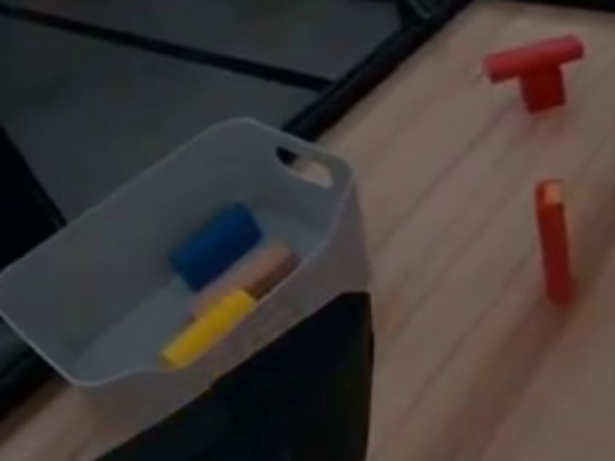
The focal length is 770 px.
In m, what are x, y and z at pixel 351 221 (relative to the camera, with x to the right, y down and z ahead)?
(0.027, -0.006, 0.465)

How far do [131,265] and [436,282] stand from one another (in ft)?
0.666

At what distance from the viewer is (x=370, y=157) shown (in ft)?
1.995

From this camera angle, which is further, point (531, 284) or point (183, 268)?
point (183, 268)

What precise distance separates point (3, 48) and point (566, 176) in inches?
127.12

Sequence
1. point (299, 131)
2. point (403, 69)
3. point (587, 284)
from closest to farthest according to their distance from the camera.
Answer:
point (587, 284), point (299, 131), point (403, 69)

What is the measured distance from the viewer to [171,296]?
0.547 m

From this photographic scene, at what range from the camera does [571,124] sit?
22.22 inches

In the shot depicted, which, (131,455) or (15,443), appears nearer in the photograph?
(131,455)

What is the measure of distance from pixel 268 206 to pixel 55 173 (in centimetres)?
204.9

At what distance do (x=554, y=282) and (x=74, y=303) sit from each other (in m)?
0.301

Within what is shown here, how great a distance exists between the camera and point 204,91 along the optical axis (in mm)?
2612

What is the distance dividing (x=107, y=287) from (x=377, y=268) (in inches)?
6.91

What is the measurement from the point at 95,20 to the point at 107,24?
0.105m

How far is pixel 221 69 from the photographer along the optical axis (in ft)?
8.847

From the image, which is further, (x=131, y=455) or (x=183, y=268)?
(x=183, y=268)

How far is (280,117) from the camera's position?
235.6cm

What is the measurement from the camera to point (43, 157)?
8.461ft

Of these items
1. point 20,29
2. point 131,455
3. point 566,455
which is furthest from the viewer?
point 20,29

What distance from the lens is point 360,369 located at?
0.096 metres

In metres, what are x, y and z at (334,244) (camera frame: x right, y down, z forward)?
(0.017, 0.008, 0.460)

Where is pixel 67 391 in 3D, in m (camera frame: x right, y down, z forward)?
(-0.147, 0.100, 0.517)

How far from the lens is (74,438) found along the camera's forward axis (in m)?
0.486
